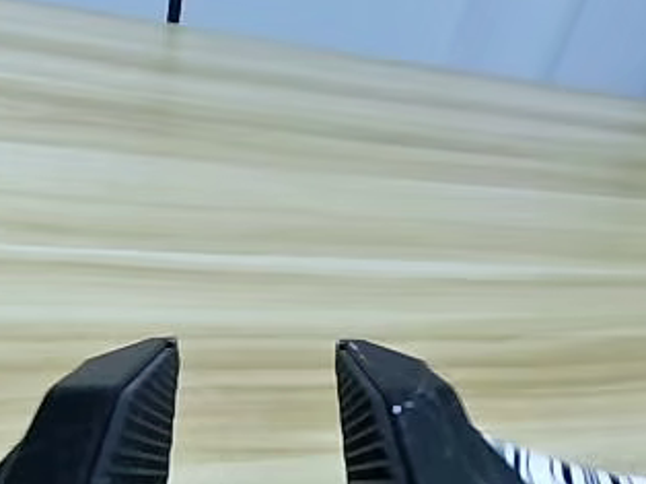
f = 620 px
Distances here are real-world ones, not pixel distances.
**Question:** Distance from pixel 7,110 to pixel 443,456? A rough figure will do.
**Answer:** 447 millimeters.

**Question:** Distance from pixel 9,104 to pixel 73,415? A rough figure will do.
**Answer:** 434 millimeters.

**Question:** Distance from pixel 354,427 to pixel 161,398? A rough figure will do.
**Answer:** 27 millimeters.

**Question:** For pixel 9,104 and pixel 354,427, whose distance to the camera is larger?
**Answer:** Pixel 9,104.

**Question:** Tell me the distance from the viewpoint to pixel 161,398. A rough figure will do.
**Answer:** 83 millimeters.

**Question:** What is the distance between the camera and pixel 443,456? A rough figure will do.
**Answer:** 63 millimeters.

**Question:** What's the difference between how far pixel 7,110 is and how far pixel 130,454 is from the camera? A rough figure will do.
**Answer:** 364 millimeters.

